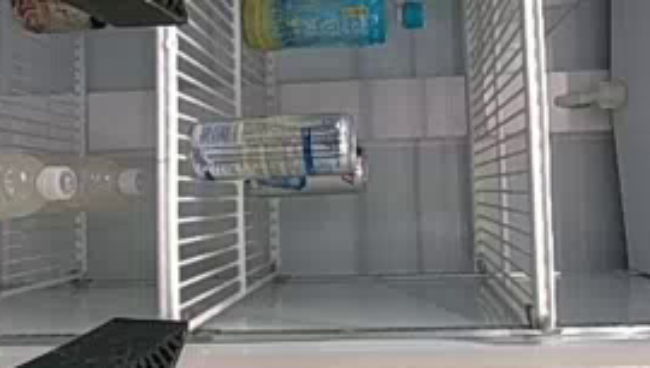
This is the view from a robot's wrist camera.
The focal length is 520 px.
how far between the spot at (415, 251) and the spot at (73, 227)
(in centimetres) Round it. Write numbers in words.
Forty-nine centimetres.

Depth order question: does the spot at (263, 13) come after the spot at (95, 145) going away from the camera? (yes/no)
No.

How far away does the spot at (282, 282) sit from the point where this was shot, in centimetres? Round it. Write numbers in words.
Seventy centimetres.

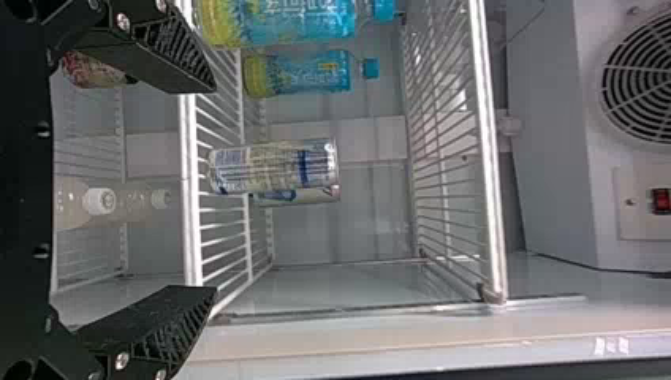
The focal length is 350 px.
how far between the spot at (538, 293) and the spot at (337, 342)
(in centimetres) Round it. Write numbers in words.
Twenty-four centimetres.

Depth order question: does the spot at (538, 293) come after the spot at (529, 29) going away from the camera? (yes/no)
No.

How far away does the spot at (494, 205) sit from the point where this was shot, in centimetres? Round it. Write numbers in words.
Thirty-two centimetres.

